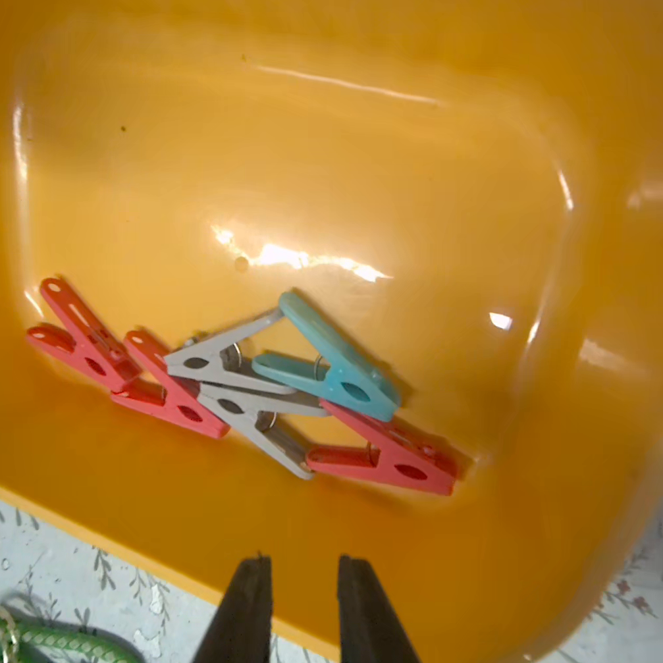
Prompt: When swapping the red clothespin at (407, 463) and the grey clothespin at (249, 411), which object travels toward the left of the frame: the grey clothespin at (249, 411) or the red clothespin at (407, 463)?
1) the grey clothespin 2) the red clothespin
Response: 2) the red clothespin

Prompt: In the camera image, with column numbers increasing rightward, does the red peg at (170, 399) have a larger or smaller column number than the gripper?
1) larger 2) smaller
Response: 2) smaller

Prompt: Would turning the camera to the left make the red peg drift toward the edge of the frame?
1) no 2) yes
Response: 1) no

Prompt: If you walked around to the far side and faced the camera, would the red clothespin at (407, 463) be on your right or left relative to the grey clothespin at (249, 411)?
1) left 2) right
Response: 1) left

